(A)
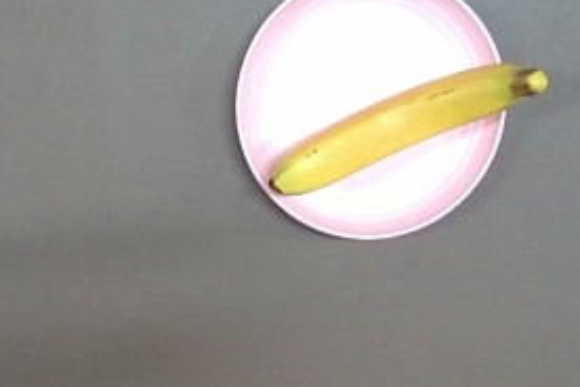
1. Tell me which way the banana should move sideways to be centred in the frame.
left
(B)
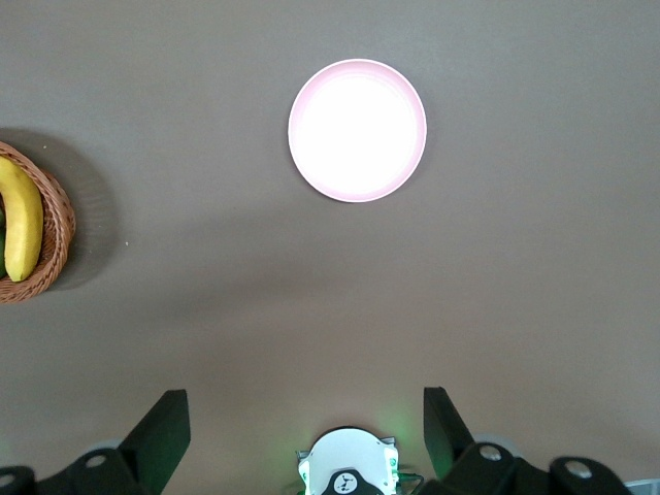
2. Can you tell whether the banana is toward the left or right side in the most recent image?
left
